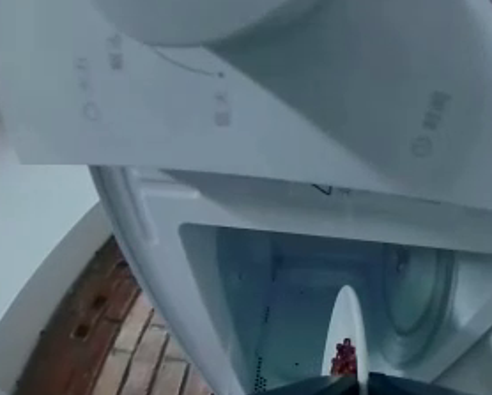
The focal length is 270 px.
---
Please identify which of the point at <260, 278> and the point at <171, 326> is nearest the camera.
The point at <171, 326>.
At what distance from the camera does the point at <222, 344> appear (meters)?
Roughly 0.201 metres.
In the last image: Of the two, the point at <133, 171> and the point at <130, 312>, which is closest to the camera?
The point at <133, 171>.
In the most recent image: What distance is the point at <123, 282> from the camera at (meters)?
Roughly 0.657 metres.
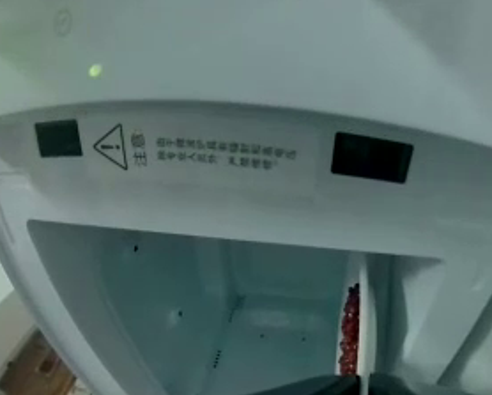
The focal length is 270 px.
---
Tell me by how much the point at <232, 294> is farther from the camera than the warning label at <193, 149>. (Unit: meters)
Roughly 0.358 metres.
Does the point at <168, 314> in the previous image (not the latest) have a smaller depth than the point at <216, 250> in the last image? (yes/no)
Yes.
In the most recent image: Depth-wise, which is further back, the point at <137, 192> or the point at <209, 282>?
The point at <209, 282>.
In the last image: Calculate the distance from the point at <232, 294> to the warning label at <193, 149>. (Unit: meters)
Roughly 0.396 metres.
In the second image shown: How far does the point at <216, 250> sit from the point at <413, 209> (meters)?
Roughly 0.340 metres.
